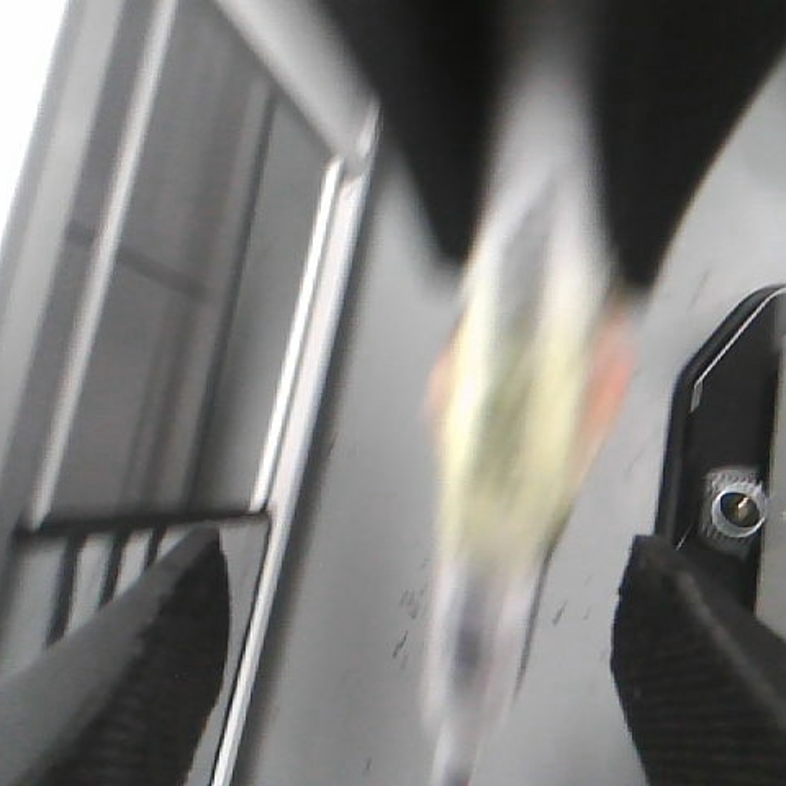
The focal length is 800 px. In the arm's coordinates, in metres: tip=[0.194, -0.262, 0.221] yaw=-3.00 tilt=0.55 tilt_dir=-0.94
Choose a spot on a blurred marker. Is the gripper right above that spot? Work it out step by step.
Blurred marker: at (513, 410)
Going straight down, the gripper lands at: (422, 589)
Offset right in the image ~ 0.016 m
Offset up in the image ~ 0.024 m
Image right, in the arm's axes = (cos(yaw), sin(yaw)) = (cos(-3.00), sin(-3.00)) = (-0.990, -0.141)
Image up, in the arm's axes = (-sin(yaw), cos(yaw)) = (0.141, -0.990)
Move = offset right * image right + offset up * image up = 0.016 * (-0.990, -0.141) + 0.024 * (0.141, -0.990) = (-0.012, -0.026) m
Goal = tip + move = (0.194, -0.262) + (-0.012, -0.026) = (0.182, -0.288) m
Distance to move = sqrt((-0.012)**2 + (-0.026)**2) = 0.029 m
Lined up (within 0.02 m)? 0.029 >= 0.02, so no
